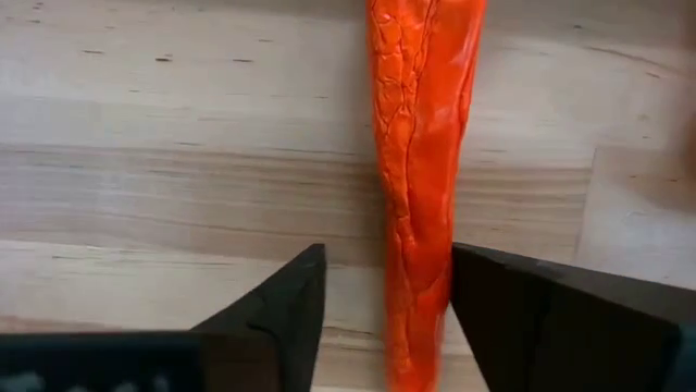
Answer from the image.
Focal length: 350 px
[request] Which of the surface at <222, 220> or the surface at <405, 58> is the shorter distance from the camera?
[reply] The surface at <405, 58>.
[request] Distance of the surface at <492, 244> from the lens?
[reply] 0.107 metres.
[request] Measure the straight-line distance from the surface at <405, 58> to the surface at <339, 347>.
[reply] 0.088 metres.
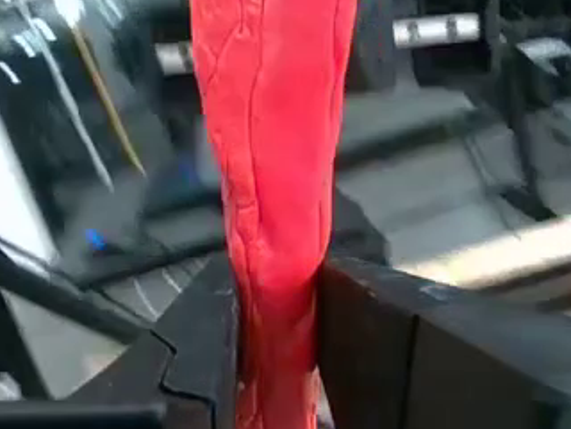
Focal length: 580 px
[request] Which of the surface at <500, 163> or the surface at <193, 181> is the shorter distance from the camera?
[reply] The surface at <193, 181>.
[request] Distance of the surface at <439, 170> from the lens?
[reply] 3.608 metres.
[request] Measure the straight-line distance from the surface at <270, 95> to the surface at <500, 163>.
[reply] 3.522 metres.
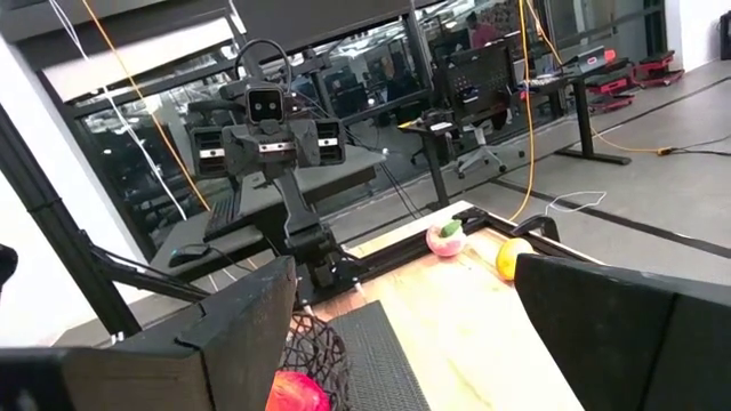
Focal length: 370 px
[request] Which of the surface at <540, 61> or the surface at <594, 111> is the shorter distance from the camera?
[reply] The surface at <540, 61>.
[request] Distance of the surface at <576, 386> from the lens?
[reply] 0.080 metres.
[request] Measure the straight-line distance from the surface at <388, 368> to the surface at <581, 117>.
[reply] 3.244 metres.
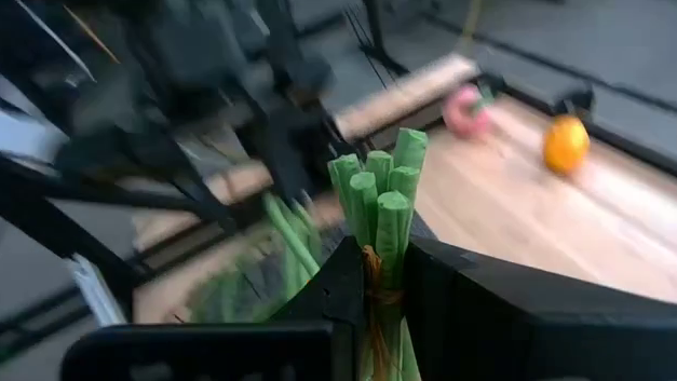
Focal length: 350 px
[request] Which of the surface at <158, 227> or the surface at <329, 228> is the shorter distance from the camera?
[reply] The surface at <329, 228>.
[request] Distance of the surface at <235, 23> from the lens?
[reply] 0.203 metres.
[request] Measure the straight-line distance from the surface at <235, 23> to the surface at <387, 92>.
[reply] 0.586 metres.
